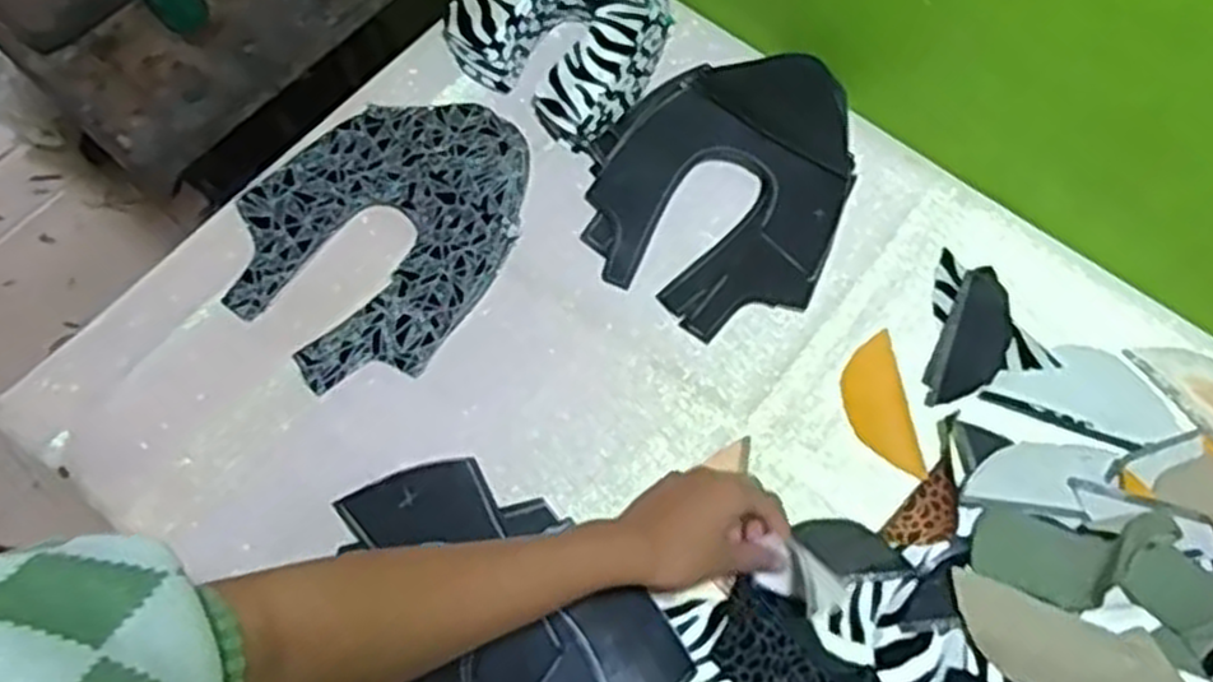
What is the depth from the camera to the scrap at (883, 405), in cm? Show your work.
Opposite edges: (874, 334), (917, 480)
True span parallel to the image plane ≈ 10.8 cm
Apparent span = √((917 - 874)² + (480 - 334)²) = 152 px
Focal length ≈ 970 px
Distance from the camera = focal length × true span / apparent span = 970 × 10.8 / 152 = 68.9 cm
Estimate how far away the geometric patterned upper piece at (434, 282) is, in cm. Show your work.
Opposite edges: (235, 205), (523, 205)
True span parallel to the image plane ≈ 22.3 cm
Apparent span = 523 - 235 = 288 px
Distance from the camera = focal length × true span / apparent span = 970 × 22.3 / 288 = 75.1 cm
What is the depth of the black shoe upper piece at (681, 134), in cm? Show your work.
Opposite edges: (710, 66), (710, 342)
True span parallel to the image plane ≈ 21.7 cm
Apparent span = 342 - 66 = 276 px
Distance from the camera = focal length × true span / apparent span = 970 × 21.7 / 276 = 76.3 cm
